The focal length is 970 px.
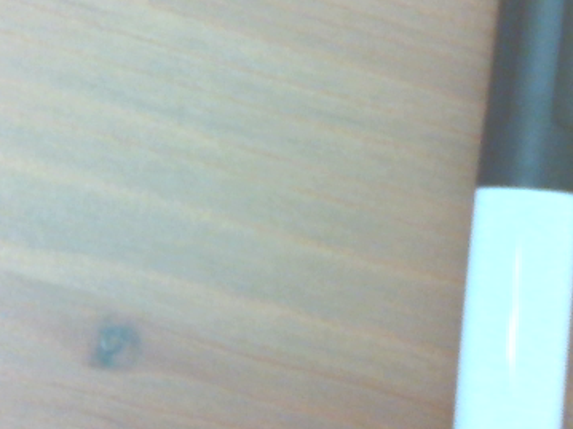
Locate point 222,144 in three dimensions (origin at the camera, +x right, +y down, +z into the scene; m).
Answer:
(-0.010, -0.012, 0.158)

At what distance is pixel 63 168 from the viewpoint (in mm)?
155

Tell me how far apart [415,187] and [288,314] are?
1.17 inches

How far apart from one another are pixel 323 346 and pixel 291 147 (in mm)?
33

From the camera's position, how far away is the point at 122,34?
15.6cm

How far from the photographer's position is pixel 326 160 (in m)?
0.16

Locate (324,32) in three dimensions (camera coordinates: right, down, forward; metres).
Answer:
(0.006, -0.030, 0.159)

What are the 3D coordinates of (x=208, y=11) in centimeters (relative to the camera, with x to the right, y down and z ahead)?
(-1.3, -3.3, 15.7)

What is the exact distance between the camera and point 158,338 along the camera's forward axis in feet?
0.52

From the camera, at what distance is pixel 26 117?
154mm

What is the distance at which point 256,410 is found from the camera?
0.16m

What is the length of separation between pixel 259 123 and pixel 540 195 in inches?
1.76

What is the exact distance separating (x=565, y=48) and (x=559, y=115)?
0.01m

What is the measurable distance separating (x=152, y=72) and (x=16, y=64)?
0.02 m

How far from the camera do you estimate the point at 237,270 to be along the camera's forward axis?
15.9cm

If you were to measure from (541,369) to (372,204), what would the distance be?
36mm

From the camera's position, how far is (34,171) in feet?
0.51

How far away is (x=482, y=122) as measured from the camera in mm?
162
